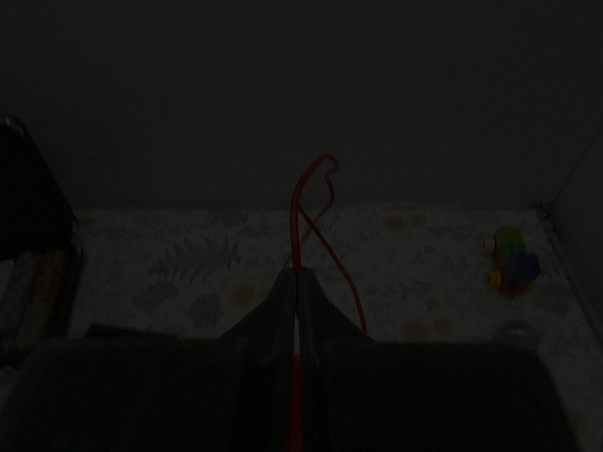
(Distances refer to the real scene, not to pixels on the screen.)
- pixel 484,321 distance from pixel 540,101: 32.5 centimeters
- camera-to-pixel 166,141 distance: 60.4 centimeters
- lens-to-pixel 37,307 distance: 52.9 centimeters
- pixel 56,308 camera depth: 54.4 centimeters
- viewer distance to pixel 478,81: 50.8 centimeters
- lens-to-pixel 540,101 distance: 52.5 centimeters
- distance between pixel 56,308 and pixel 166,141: 30.5 centimeters
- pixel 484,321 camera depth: 52.8 centimeters
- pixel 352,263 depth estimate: 60.3 centimeters
